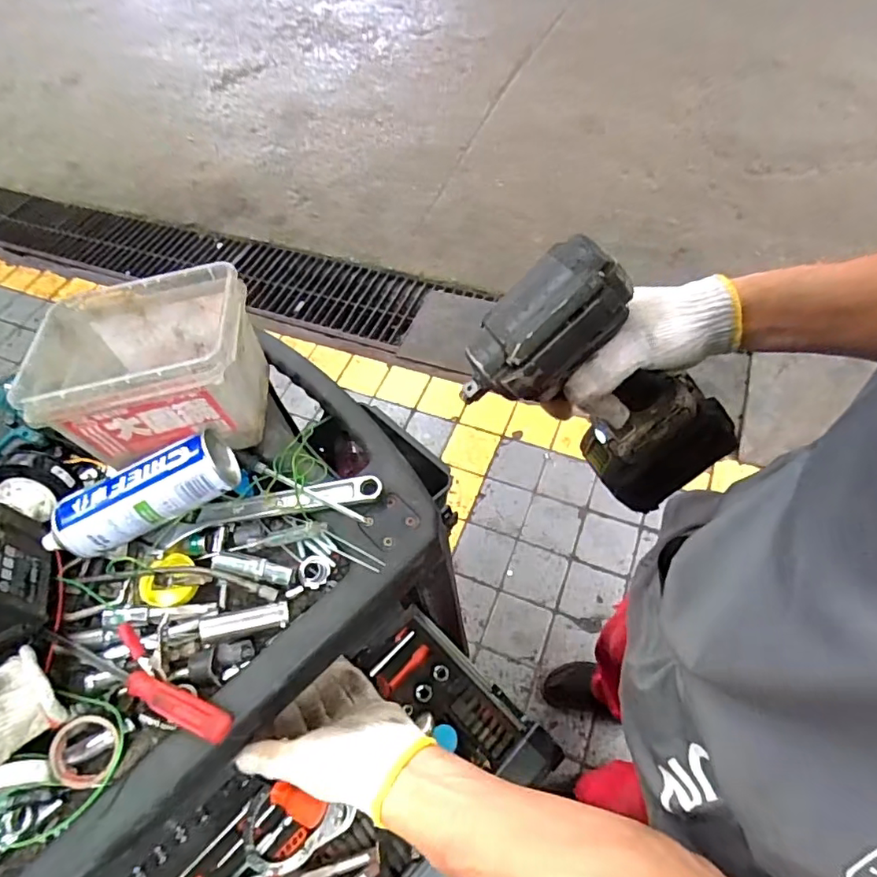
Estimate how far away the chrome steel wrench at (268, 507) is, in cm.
56.2
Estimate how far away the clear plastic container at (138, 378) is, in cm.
57.0
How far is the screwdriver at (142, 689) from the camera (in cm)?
48.1
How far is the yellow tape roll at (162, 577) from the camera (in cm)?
54.9
